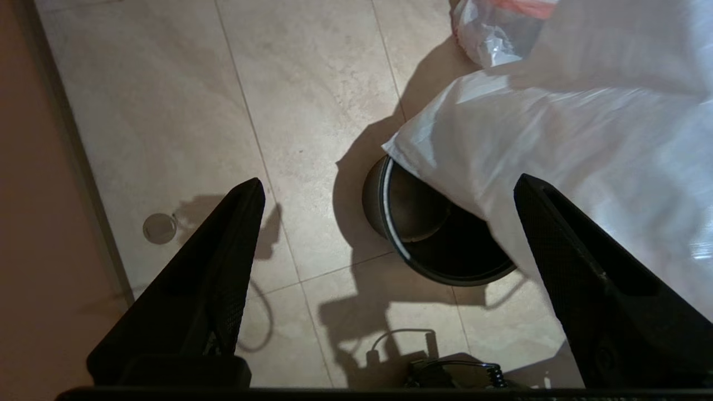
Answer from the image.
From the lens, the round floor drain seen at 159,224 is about 693 mm away.
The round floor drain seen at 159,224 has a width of 59 mm.
